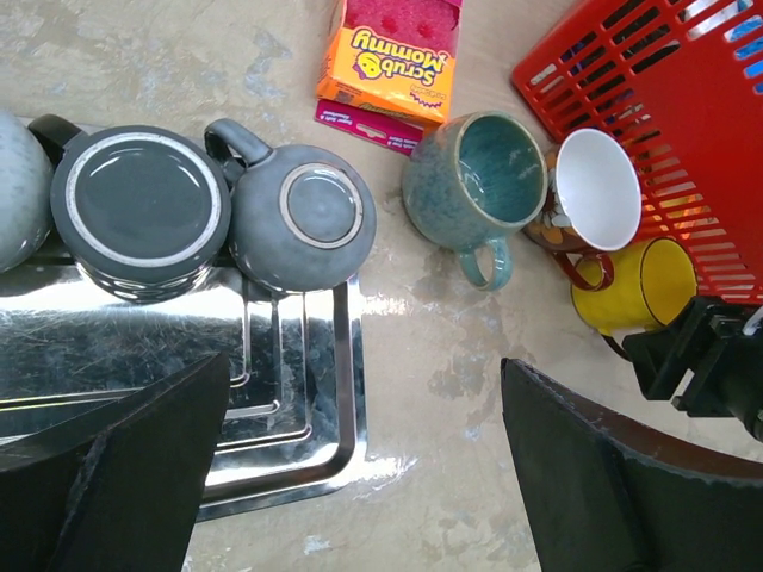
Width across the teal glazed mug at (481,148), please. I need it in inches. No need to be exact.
4

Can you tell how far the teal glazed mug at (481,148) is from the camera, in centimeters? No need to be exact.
42

